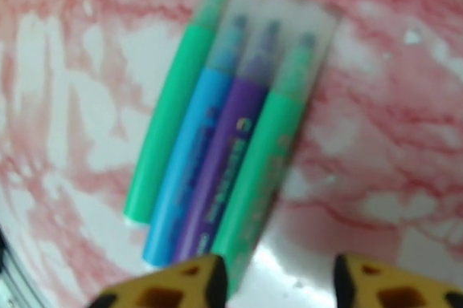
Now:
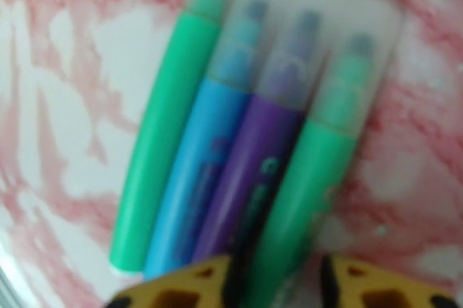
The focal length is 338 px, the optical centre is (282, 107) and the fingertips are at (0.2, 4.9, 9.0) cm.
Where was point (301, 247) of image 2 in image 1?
[268, 186]
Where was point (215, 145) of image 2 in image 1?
[209, 113]
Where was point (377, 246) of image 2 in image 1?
[329, 192]
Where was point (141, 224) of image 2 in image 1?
[151, 184]
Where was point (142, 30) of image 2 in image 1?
[159, 39]
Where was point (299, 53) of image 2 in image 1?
[264, 47]
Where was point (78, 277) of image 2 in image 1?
[92, 244]
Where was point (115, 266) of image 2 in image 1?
[128, 217]
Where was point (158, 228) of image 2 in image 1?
[165, 181]
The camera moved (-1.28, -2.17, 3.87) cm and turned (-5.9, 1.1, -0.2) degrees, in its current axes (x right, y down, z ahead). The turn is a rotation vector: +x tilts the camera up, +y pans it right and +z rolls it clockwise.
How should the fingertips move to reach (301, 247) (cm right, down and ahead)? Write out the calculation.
In image 1: (268, 186)
Lens distortion: small
Corrected for the turn = (268, 186) rotated by (5.9, -1.1, 0.2) degrees = (262, 150)
Disparity in y = 150 - 247 = -97 px
Pixels from centre = 150 - 107 = 43 px
Depth = (focal length * move down - pixels from centre * move ahead) / disparity = (338 * (-2.17) - 43 * 3.87) / (-97) = (-733.46 - 166.41) / (-97) = -899.87 / (-97) = 9.3 cm
Right of the camera: about 0.6 cm
Down from the camera: about 4.1 cm
From the fingertips = (right, down, depth) - fingertips = (0.6, 4.1, 9.3) - (0.2, 4.9, 9.0) = (0.4, -0.8, 0.3) cm
Would closing now pinch that exact spot? maybe
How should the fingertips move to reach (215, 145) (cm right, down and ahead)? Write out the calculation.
In image 1: (209, 113)
Lens distortion: small
Corrected for the turn = (209, 113) rotated by (5.9, -1.1, 0.2) degrees = (202, 78)
Disparity in y = 78 - 145 = -67 px
Pixels from centre = 78 - 107 = -29 px
Depth = (focal length * move down - pixels from centre * move ahead) / disparity = (338 * (-2.17) - (-29) * 3.87) / (-67) = (-733.46 - (-112.23)) / (-67) = -621.23 / (-67) = 9.3 cm
Right of the camera = (x - centre x) * depth / focal length = (215 - 282) * 9.3 / 338 = -1.8 cm
Down from the camera = (y - centre y) * depth / focal length = (145 - 107) * 9.3 / 338 = 1.0 cm
From the fingertips = (right, down, depth) - fingertips = (-1.8, 1.0, 9.3) - (0.2, 4.9, 9.0) = (-2.0, -3.9, 0.3) cm
Would closing now pinch that exact spot? no
